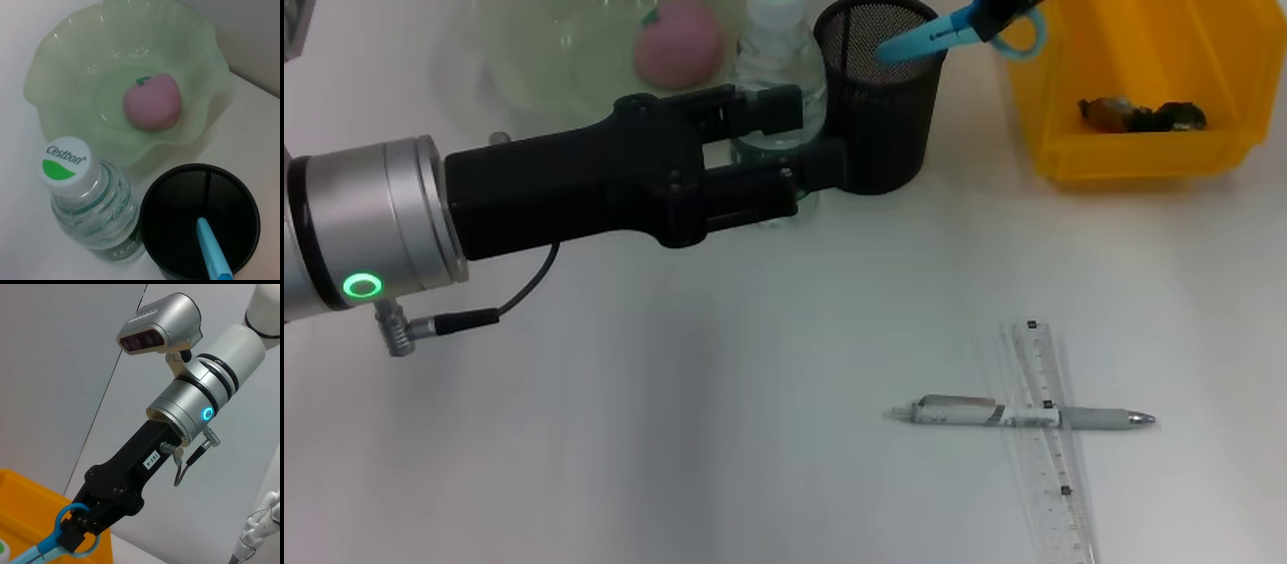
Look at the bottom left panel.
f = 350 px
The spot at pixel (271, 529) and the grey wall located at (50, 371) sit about 162.1 cm from each other.
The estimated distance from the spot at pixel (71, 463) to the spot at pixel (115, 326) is 33.3 cm.
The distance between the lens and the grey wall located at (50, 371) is 61.6 cm.
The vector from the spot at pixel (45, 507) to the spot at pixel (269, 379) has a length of 53.0 cm.
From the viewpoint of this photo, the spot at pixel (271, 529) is 184.9 cm away.
